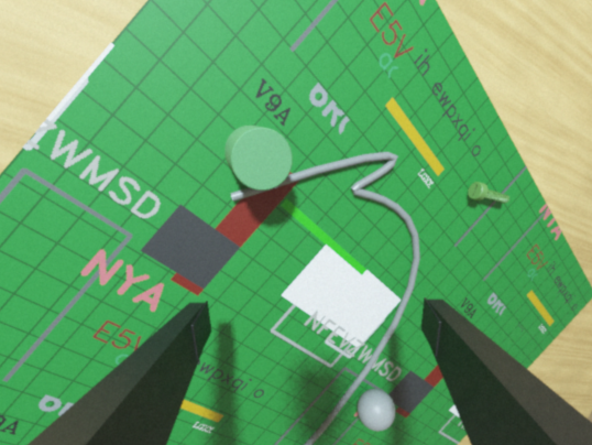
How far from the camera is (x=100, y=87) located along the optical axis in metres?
0.14

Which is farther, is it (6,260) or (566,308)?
(566,308)

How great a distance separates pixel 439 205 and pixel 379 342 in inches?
4.10

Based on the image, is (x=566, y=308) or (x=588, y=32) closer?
(x=588, y=32)

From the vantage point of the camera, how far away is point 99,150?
14.6cm

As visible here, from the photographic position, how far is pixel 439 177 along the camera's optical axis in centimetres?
20.0

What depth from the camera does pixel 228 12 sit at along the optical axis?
5.66 inches

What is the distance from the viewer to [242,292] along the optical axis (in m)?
0.18

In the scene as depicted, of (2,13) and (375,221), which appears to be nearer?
(2,13)

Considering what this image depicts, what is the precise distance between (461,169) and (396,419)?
0.674 ft

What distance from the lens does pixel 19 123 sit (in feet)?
0.45

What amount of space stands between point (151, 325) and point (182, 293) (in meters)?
0.02

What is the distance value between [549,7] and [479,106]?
6.9 cm

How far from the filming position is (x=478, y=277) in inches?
9.32

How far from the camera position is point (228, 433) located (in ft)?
0.70

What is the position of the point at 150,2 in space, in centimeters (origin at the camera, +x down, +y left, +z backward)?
(-8.7, 5.7, -13.6)

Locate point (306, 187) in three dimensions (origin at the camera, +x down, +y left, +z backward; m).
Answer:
(-0.018, -0.006, -0.177)

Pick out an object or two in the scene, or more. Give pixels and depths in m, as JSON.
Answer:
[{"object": "ball", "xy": [376, 410], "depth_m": 0.216}, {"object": "cylinder", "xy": [259, 156], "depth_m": 0.136}, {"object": "bolt", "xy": [482, 192], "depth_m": 0.199}]
